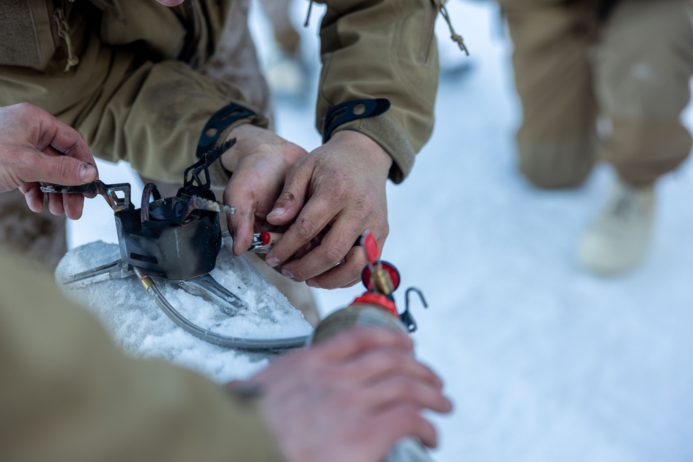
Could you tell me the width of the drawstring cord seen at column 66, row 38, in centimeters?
0.8 cm
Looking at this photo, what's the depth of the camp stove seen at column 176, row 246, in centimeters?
81.1 cm
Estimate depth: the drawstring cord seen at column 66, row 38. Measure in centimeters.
91.8 cm
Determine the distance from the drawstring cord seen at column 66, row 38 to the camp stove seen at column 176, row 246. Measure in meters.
0.261 m
